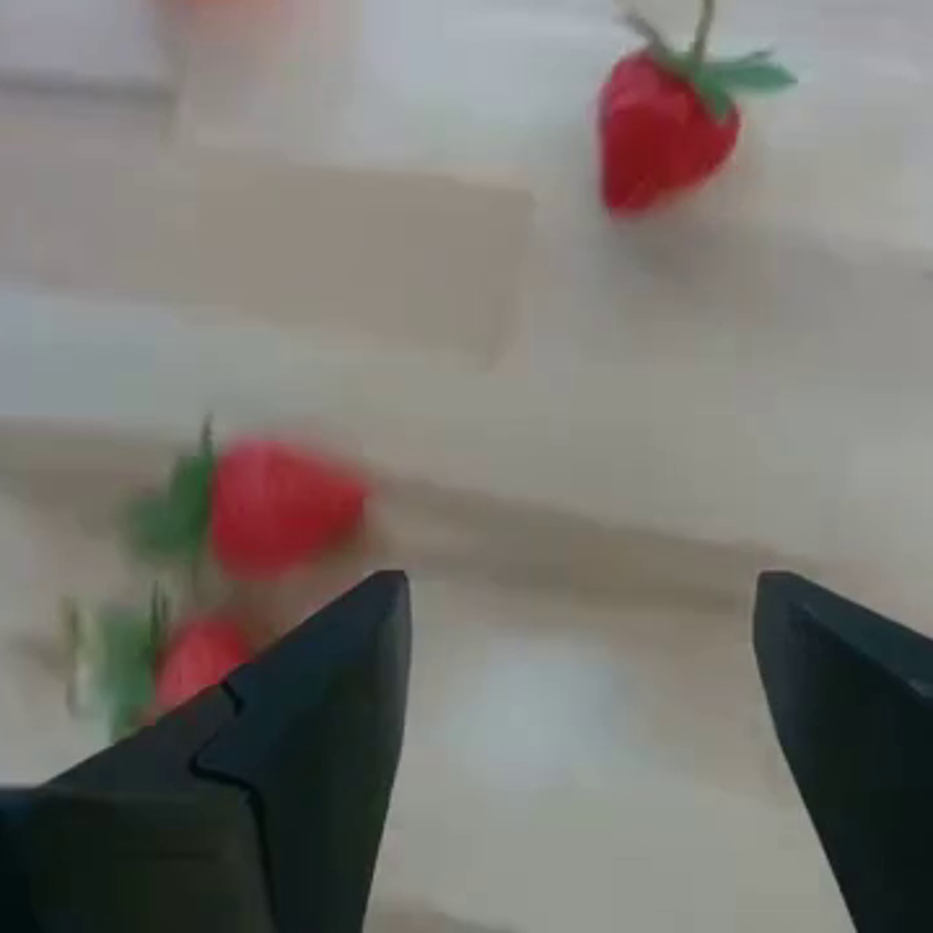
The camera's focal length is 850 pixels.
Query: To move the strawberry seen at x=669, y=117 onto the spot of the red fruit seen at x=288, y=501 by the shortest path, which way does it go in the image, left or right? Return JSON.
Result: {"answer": "left"}
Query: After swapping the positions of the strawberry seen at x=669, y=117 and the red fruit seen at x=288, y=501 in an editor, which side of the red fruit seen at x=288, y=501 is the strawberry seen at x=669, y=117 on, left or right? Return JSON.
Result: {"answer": "left"}
